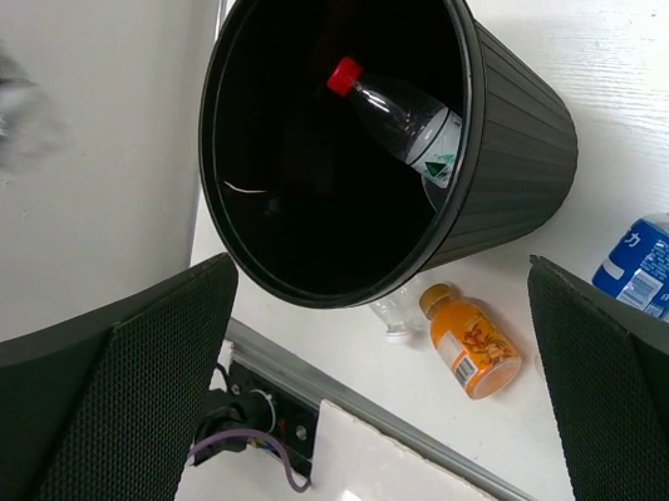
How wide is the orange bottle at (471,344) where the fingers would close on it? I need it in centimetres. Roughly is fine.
roughly 6 centimetres
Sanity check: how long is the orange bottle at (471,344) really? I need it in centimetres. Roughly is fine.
It measures roughly 13 centimetres.
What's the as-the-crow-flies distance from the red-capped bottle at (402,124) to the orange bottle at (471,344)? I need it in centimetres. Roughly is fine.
The distance is about 22 centimetres.
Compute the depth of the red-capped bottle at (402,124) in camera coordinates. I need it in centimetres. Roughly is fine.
42 centimetres or so.
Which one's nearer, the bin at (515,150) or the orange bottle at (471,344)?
Closer: the bin
